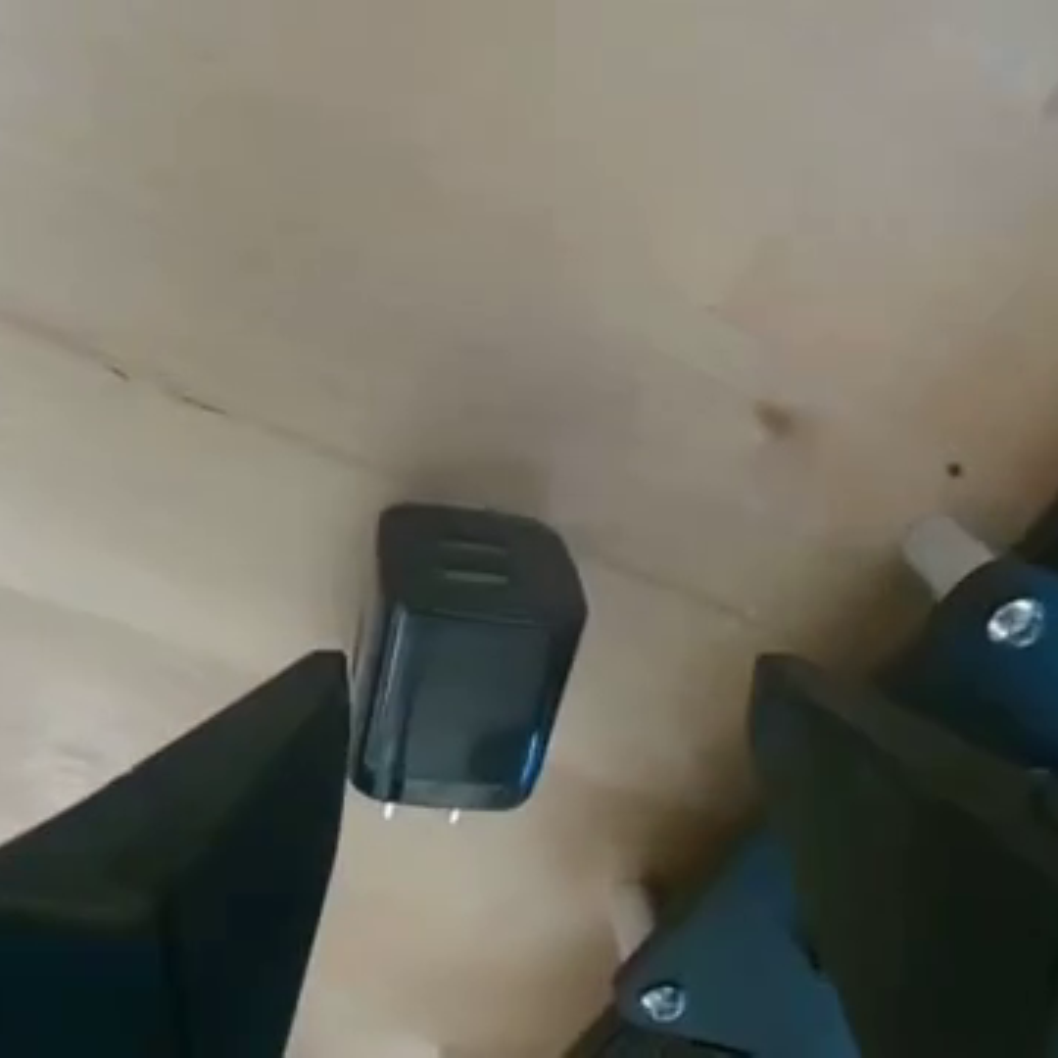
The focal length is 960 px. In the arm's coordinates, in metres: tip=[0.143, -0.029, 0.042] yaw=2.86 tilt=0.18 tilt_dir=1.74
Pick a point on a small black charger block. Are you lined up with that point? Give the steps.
Small black charger block: at (462, 659)
Where the gripper would land: (522, 572)
Gap right in the image ≈ -0.009 m
Gap up in the image ≈ -0.008 m
Image right, in the arm's axes = (cos(yaw), sin(yaw)) = (cos(2.86), sin(2.86)) = (-0.961, 0.278)
Image up, in the arm's axes = (-sin(yaw), cos(yaw)) = (-0.278, -0.961)
Move = gap right · image right + gap up · image up = -0.009 · (-0.961, 0.278) + (-0.008) · (-0.278, -0.961) = (0.011, 0.005) m
New position = tip + move = (0.143, -0.029) + (0.011, 0.005) = (0.154, -0.024) m
Distance to move = √(0.011² + 0.005²) = 0.012 m
Lined up (within 0.02 m)? 0.012 < 0.02, so yes
